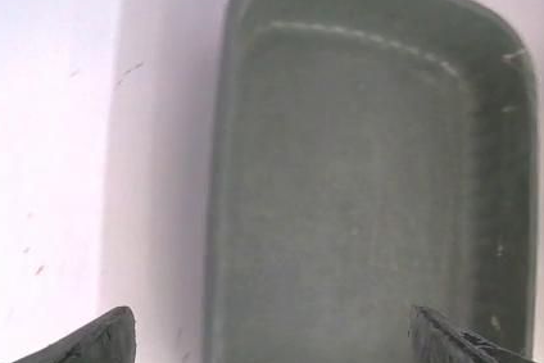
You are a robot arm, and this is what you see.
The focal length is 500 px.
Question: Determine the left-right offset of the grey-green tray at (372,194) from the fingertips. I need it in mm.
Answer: right: 80

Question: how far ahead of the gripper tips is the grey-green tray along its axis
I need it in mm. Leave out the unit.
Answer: 218

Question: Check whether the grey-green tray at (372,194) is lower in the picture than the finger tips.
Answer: no

